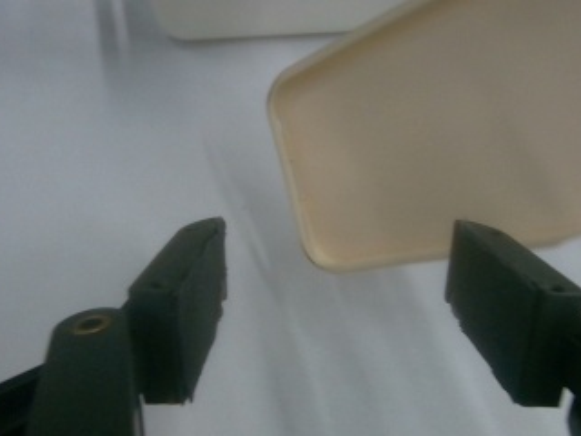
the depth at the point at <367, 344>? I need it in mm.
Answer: Around 181 mm
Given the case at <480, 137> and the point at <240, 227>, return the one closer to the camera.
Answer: The case at <480, 137>
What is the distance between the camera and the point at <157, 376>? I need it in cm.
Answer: Around 6.9 cm
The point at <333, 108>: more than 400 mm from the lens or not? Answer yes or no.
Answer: No
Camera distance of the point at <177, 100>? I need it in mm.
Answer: Around 238 mm
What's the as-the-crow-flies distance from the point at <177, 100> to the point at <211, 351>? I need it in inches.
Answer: Around 5.8 in
